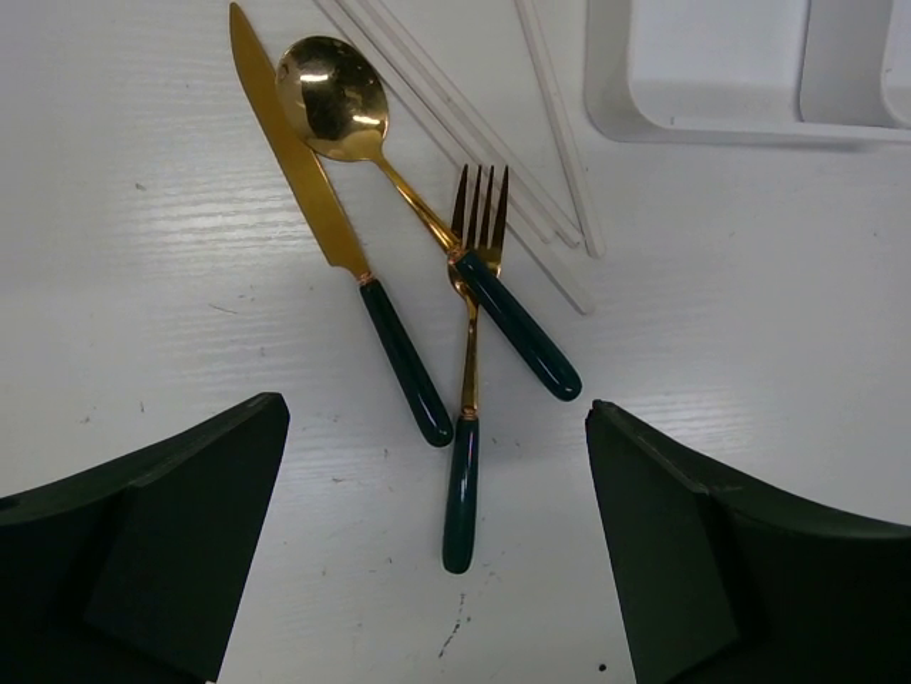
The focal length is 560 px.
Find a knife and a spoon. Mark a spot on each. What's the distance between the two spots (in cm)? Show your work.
Knife: pixel (311, 188), depth ≈ 22.8 cm
Spoon: pixel (330, 91), depth ≈ 21.2 cm
Gap across the image ≈ 3.5 cm
Depth gap = 22.8 − 21.2 = 1.6 cm
Straight-line distance = √(gap across the image² + depth gap²) = √(3.5² + 1.6²) = 3.8 cm
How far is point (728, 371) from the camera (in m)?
0.279
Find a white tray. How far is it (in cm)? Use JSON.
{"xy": [779, 71], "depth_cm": 24.6}
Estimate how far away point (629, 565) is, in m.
0.113
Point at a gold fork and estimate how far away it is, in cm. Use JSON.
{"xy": [488, 245], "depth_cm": 24.4}
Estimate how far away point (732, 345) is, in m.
0.277
